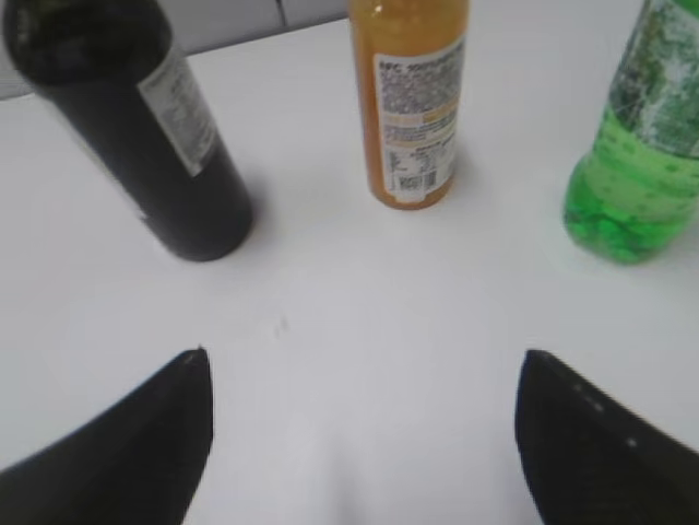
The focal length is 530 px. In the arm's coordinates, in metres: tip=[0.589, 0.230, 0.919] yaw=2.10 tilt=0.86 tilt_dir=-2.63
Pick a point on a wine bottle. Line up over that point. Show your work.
Wine bottle: pixel (132, 131)
Going straight down, the gripper lands at: (351, 473)
Gap right in the image ≈ -0.087 m
Gap up in the image ≈ 0.107 m
Image right, in the arm's axes = (cos(yaw), sin(yaw)) = (cos(2.10), sin(2.10)) = (-0.505, 0.863)
Image up, in the arm's axes = (-sin(yaw), cos(yaw)) = (-0.863, -0.505)
Move = gap right × image right + gap up × image up = -0.087 × (-0.505, 0.863) + 0.107 × (-0.863, -0.505) = (-0.048, -0.129) m
Target = tip + move = (0.589, 0.230) + (-0.048, -0.129) = (0.541, 0.101) m
Distance to move = √((-0.048)² + (-0.129)²) = 0.138 m
Lined up already (within 0.02 m)? 0.138 ≥ 0.02, so no
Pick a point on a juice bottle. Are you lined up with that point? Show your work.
Juice bottle: pixel (414, 98)
Going straight down, the gripper lands at: (351, 473)
Gap right in the image ≈ 0.023 m
Gap up in the image ≈ 0.136 m
Image right, in the arm's axes = (cos(yaw), sin(yaw)) = (cos(2.10), sin(2.10)) = (-0.505, 0.863)
Image up, in the arm's axes = (-sin(yaw), cos(yaw)) = (-0.863, -0.505)
Move = gap right × image right + gap up × image up = 0.023 × (-0.505, 0.863) + 0.136 × (-0.863, -0.505) = (-0.129, -0.049) m
Target = tip + move = (0.589, 0.230) + (-0.129, -0.049) = (0.460, 0.181) m
Distance to move = √((-0.129)² + (-0.049)²) = 0.138 m
Lined up (within 0.02 m)? 0.138 ≥ 0.02, so no
